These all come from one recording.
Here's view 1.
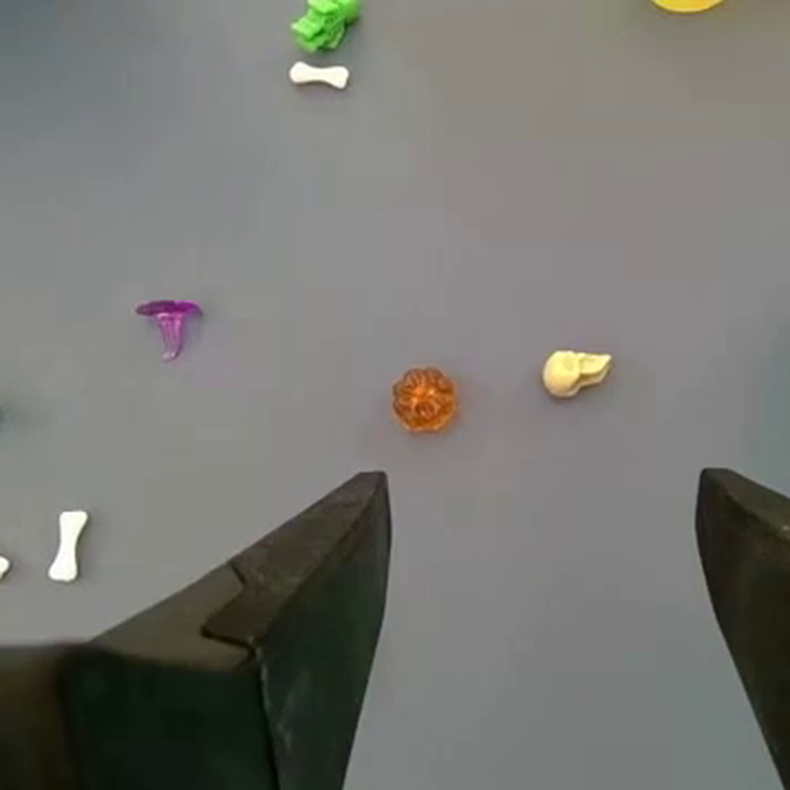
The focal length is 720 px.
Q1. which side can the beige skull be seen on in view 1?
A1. right

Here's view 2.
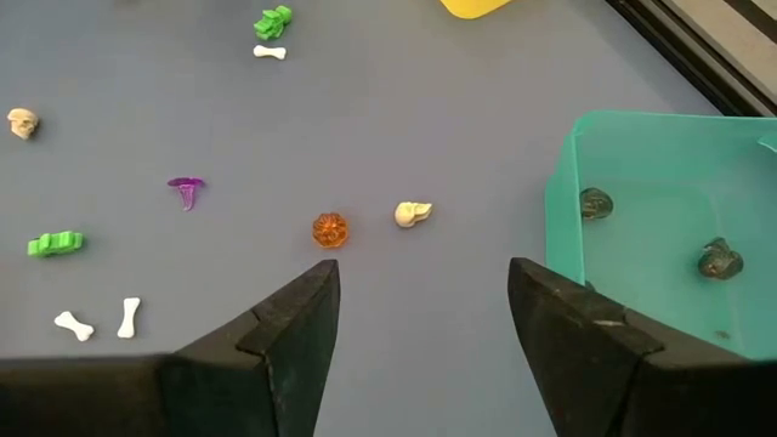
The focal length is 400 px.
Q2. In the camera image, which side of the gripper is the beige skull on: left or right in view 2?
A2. left

